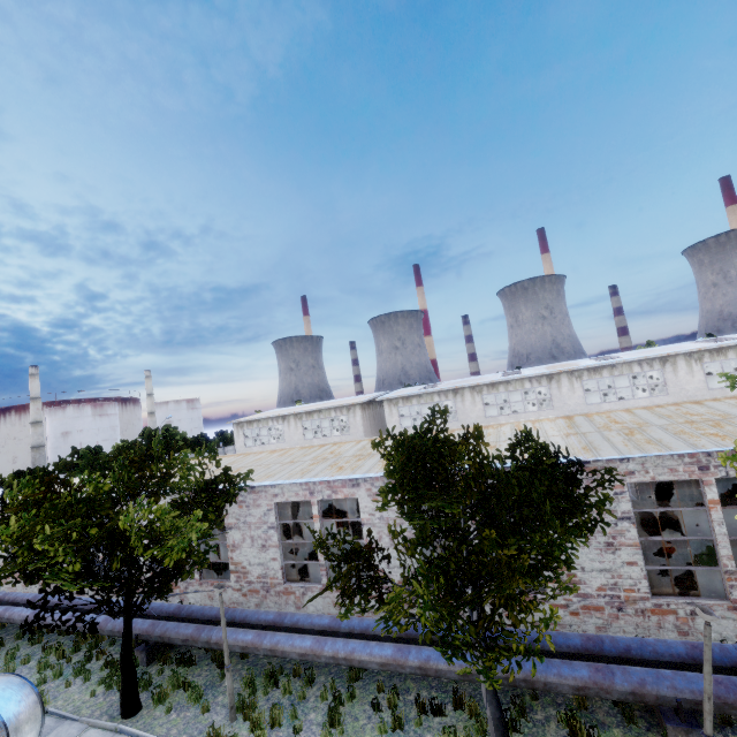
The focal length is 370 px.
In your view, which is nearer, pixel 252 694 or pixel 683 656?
pixel 683 656

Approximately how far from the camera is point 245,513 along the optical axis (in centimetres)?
1512

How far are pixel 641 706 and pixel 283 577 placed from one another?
445 inches

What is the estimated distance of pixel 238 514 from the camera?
15.2 metres

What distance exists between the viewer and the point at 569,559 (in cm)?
662

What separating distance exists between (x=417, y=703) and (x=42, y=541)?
30.9 feet

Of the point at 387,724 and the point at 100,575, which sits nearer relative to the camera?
the point at 387,724

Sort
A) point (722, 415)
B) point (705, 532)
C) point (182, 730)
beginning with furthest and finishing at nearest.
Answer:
point (705, 532) → point (722, 415) → point (182, 730)

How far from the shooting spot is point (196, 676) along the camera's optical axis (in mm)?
11445

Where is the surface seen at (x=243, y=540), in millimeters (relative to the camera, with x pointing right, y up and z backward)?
(-5123, -7059, -15109)

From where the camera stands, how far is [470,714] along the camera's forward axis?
8500 millimetres

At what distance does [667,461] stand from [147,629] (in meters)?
16.9

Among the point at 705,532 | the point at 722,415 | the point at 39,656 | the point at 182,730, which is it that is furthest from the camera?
the point at 705,532

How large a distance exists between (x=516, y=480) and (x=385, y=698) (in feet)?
24.1

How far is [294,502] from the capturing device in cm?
1770

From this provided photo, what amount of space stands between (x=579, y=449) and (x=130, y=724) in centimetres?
1485

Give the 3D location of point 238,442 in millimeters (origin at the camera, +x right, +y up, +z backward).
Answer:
(-15128, -8673, -43031)

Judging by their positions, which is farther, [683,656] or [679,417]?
[679,417]

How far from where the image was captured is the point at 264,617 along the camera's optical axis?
12.0 meters

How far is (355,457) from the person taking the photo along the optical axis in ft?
52.7

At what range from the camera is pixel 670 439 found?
428 inches

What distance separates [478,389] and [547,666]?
26.4 metres

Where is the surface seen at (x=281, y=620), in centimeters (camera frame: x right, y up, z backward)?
(-276, -799, -1170)
